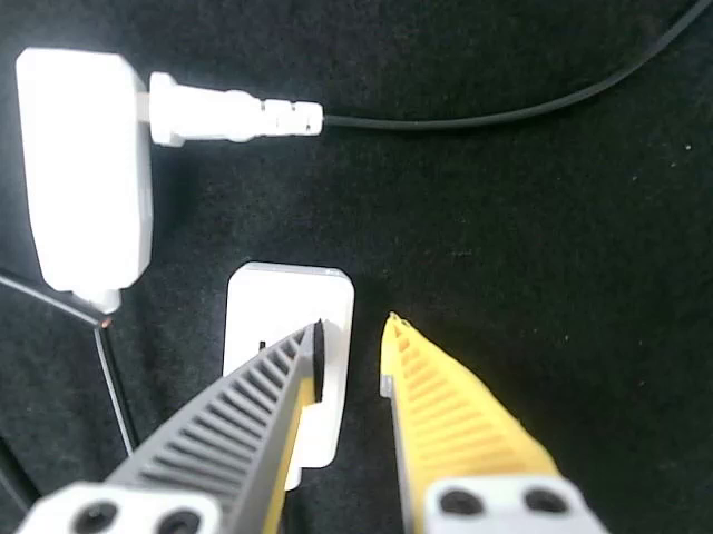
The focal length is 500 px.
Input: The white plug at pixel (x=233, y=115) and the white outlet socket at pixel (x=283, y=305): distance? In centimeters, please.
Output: 4.8 cm
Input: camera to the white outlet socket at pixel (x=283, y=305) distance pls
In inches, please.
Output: 5.1 in
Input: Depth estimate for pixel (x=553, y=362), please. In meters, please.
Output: 0.138 m
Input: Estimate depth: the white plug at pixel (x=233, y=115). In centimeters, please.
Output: 11.7 cm
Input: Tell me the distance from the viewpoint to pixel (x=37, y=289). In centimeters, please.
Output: 12.5 cm
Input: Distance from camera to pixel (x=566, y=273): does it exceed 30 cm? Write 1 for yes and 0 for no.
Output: 0
